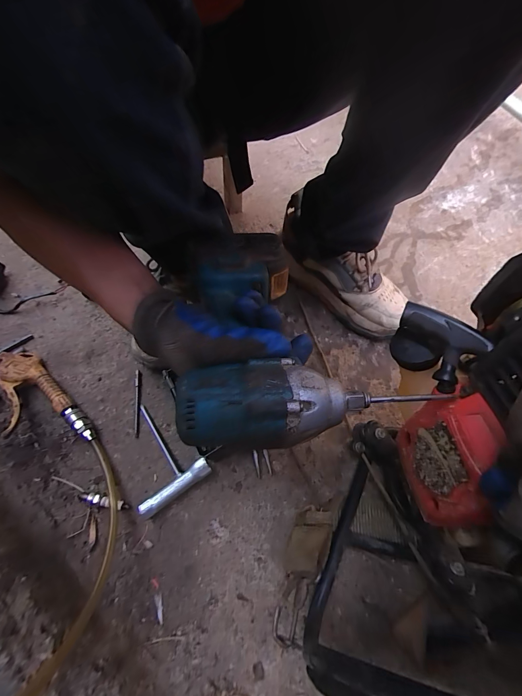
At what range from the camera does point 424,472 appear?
275 mm

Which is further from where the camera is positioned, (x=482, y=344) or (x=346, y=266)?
(x=346, y=266)

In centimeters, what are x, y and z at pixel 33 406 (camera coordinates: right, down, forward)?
(-32.2, 8.3, 44.1)

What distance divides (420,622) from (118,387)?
45.4 cm

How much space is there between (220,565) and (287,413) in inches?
10.04

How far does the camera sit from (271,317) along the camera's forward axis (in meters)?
0.28

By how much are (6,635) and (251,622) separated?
21.6 centimetres

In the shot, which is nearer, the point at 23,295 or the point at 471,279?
the point at 23,295

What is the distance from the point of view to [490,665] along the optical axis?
12.18 inches

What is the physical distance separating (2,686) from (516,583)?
0.49 metres

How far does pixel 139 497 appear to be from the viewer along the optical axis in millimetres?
386

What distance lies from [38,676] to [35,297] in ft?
1.62

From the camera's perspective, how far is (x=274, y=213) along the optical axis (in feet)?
2.26

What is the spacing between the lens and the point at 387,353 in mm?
510

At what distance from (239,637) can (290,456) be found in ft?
0.63

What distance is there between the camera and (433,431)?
0.873 ft

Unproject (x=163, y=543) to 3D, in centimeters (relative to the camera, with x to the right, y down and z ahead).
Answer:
(-11.4, 22.8, 36.3)

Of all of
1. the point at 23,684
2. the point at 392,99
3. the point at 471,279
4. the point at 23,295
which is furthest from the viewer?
the point at 471,279

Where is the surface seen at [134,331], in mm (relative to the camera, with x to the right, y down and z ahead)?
(-109, -14, 269)

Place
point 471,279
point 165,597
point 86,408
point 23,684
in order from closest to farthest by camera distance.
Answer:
point 23,684, point 165,597, point 86,408, point 471,279

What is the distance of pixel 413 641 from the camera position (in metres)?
0.30

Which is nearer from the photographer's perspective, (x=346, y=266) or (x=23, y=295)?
(x=346, y=266)

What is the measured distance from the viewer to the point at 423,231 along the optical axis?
70.8cm
